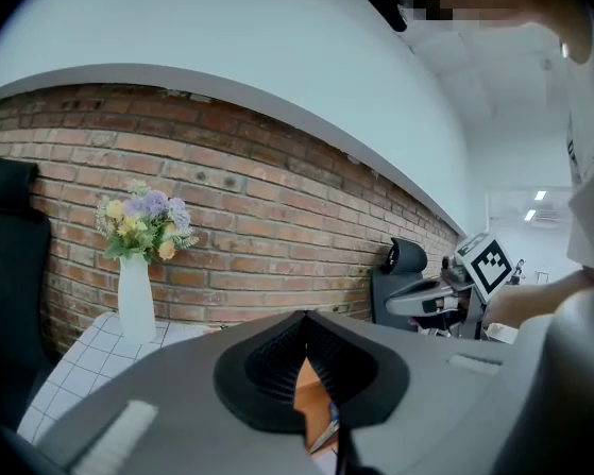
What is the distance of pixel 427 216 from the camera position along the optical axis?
0.997 metres

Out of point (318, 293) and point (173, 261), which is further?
point (318, 293)

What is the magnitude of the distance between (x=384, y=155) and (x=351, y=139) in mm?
160

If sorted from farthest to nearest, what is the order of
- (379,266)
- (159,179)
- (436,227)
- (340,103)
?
(436,227)
(379,266)
(340,103)
(159,179)

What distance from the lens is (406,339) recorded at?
0.061m

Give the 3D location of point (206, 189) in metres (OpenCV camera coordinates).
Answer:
(-0.256, -0.134, 0.412)

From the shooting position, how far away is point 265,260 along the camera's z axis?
510 mm

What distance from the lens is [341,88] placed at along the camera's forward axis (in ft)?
1.320

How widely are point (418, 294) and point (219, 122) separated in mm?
627

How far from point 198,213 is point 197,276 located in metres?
0.184

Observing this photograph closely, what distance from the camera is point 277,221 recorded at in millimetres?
514

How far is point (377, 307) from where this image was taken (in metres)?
0.580

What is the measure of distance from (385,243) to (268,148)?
709 millimetres

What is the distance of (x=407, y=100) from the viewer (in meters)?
0.588

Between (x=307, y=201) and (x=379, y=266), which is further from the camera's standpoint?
(x=379, y=266)

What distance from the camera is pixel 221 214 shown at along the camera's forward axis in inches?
17.26

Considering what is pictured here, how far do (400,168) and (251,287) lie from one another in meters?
0.734

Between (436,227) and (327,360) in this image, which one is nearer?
(327,360)

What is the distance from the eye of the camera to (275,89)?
12.58 inches

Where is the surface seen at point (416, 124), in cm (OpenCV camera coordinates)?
(64.0, -61.1, 62.7)

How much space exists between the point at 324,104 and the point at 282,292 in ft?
2.037

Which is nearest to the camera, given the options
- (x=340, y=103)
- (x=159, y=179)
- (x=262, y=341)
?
(x=262, y=341)

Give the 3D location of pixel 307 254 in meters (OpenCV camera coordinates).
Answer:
(0.038, 0.062, 0.576)
